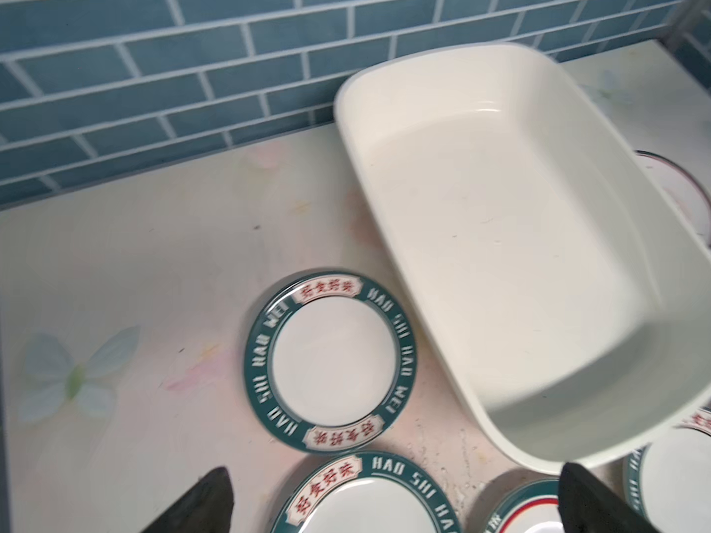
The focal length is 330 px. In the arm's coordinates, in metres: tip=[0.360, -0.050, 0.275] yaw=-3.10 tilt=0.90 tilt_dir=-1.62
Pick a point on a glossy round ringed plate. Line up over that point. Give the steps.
Glossy round ringed plate: at (332, 347)
Going straight down, the gripper lands at: (362, 460)
Offset right in the picture ≈ -0.036 m
Offset up in the picture ≈ 0.106 m
Picture right, in the arm's axes = (cos(yaw), sin(yaw)) = (cos(-3.10), sin(-3.10)) = (-0.999, -0.042)
Picture up, in the arm's axes = (-sin(yaw), cos(yaw)) = (0.042, -0.999)
Move = offset right × picture right + offset up × picture up = -0.036 × (-0.999, -0.042) + 0.106 × (0.042, -0.999) = (0.040, -0.104) m
New position = tip + move = (0.360, -0.050) + (0.040, -0.104) = (0.400, -0.154) m
Distance to move = √(0.040² + (-0.104)²) = 0.111 m
Lined up to begin with (within 0.02 m)? 0.111 ≥ 0.02, so no
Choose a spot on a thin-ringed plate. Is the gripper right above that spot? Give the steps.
Thin-ringed plate: at (523, 530)
Going straight down, the gripper lands at: (362, 460)
Offset right in the picture ≈ 0.160 m
Offset up in the picture ≈ -0.061 m
Picture right, in the arm's axes = (cos(yaw), sin(yaw)) = (cos(-3.10), sin(-3.10)) = (-0.999, -0.042)
Picture up, in the arm's axes = (-sin(yaw), cos(yaw)) = (0.042, -0.999)
Move = offset right × picture right + offset up × picture up = 0.160 × (-0.999, -0.042) + (-0.061) × (0.042, -0.999) = (-0.162, 0.054) m
New position = tip + move = (0.360, -0.050) + (-0.162, 0.054) = (0.198, 0.004) m
Distance to move = √((-0.162)² + 0.054²) = 0.171 m
Lined up (within 0.02 m)? 0.171 ≥ 0.02, so no
